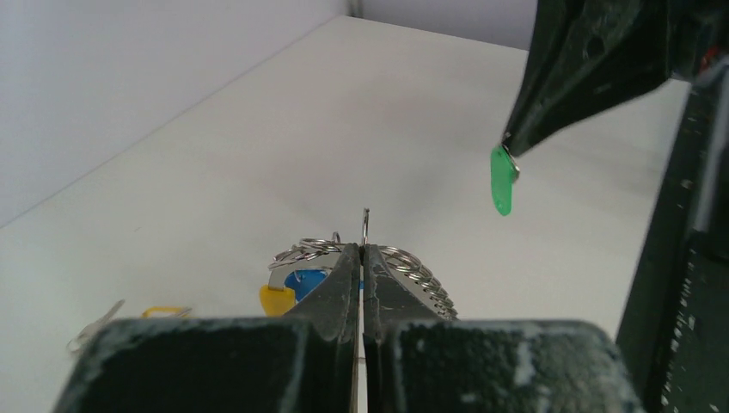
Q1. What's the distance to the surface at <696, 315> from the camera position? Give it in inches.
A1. Its depth is about 13.1 inches.

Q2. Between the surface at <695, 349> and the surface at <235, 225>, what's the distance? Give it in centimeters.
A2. It's about 48.0 centimeters.

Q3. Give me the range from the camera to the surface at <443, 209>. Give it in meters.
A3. I'd say 0.448 meters.

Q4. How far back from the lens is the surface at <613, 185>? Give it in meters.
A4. The surface at <613, 185> sits about 0.447 meters away.

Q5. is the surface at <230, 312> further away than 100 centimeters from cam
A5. No.

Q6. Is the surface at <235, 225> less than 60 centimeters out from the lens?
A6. Yes.

